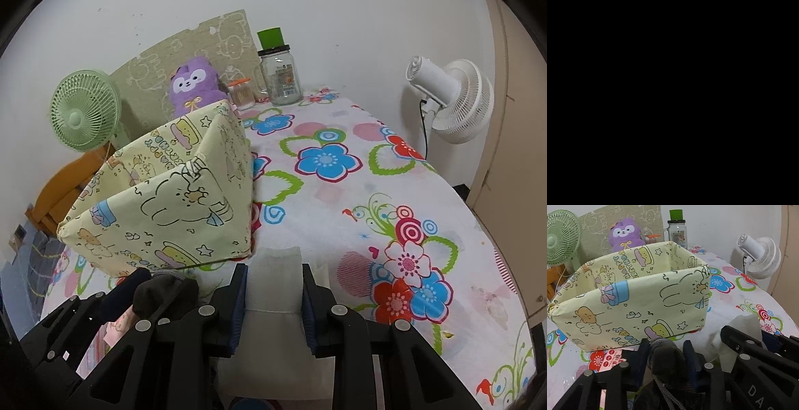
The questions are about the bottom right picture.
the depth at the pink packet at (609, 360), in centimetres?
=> 13.3cm.
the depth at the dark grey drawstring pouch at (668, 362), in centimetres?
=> 9.4cm.
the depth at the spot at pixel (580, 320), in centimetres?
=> 9.9cm.
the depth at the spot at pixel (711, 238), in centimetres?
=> 58.2cm.
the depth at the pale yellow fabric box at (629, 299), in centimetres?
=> 10.5cm.
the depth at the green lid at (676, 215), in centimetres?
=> 36.1cm.
